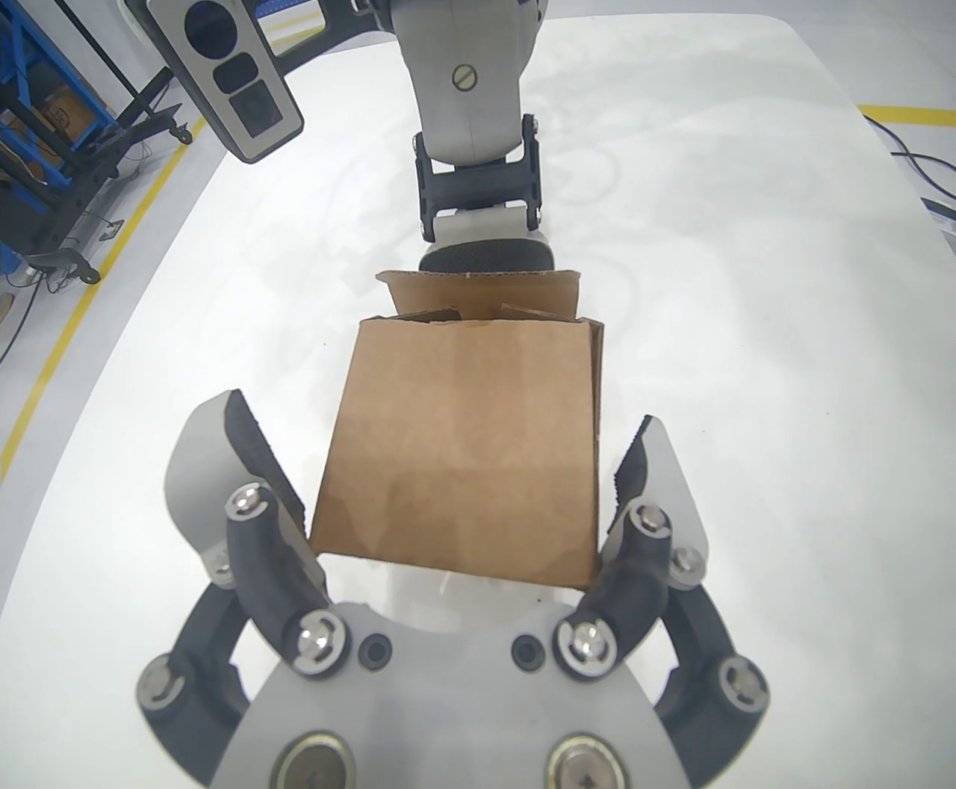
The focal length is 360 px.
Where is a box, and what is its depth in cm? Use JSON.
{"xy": [463, 453], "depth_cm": 10.3}
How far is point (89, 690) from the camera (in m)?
0.165
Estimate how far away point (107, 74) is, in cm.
196.0
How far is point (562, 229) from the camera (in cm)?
24.2
